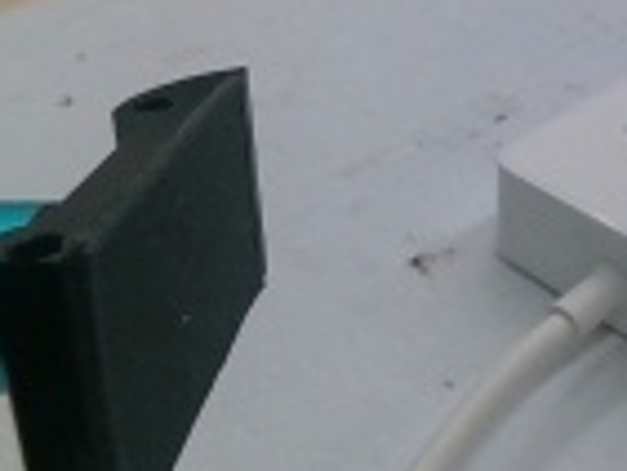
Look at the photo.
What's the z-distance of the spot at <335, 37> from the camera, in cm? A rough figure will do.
37 centimeters
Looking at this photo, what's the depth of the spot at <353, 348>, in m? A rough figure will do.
0.24 meters
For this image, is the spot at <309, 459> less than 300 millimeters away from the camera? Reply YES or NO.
YES
